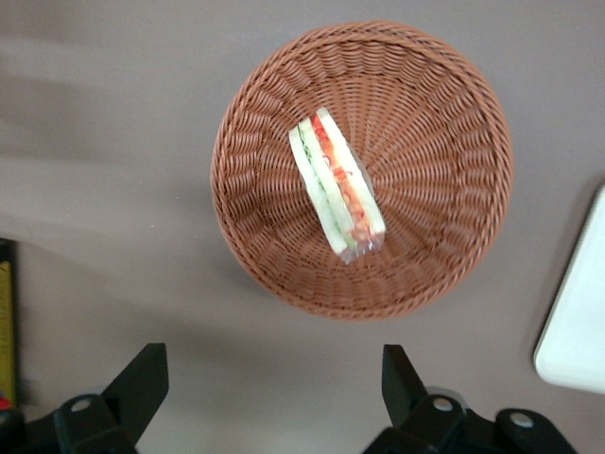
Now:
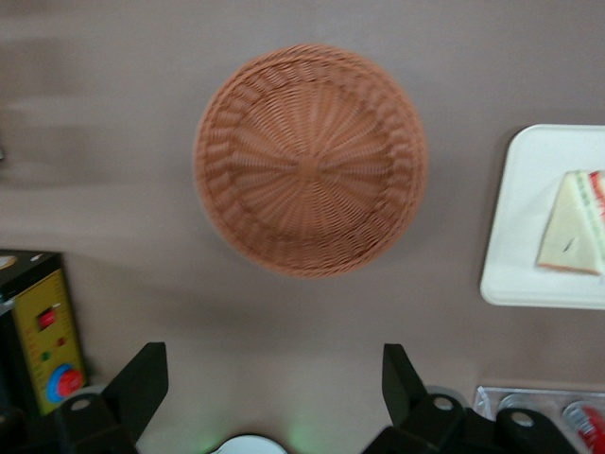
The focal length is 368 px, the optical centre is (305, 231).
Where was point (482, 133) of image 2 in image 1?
[569, 172]
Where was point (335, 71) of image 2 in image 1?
[412, 65]
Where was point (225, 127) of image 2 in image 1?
[261, 113]
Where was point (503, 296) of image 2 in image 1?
[559, 372]
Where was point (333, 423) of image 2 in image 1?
out of view
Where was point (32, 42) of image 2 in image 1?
out of view
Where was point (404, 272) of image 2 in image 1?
[444, 327]
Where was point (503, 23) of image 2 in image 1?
out of view
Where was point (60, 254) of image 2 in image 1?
[15, 244]
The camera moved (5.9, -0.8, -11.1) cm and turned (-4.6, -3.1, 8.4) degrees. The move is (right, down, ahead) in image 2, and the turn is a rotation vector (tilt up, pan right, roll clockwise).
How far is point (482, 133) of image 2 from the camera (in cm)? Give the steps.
In image 1: (569, 172)
Lens distortion: small
Without the rotation = (569, 172) rotated by (4.6, 3.1, -8.4) degrees = (592, 96)
Disparity in x = 592 - 482 = 110 px
Pixels from centre = 592 - 305 = 287 px
Depth = (focal length * move right - pixels from centre * move ahead) / disparity = (368 * 5.9 - 287 * (-11.1)) / 110 = (2171.2 - (-3185.7)) / 110 = 5356.9 / 110 = 48.7 cm
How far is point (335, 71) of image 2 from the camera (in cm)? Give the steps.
In image 1: (412, 65)
Lens distortion: small
Without the rotation = (412, 65) rotated by (4.6, 3.1, -8.4) degrees = (410, 9)
Disparity in x = 410 - 335 = 75 px
Pixels from centre = 410 - 305 = 105 px
Depth = (focal length * move right - pixels from centre * move ahead) / disparity = (368 * 5.9 - 105 * (-11.1)) / 75 = (2171.2 - (-1165.5)) / 75 = 3336.7 / 75 = 44.5 cm
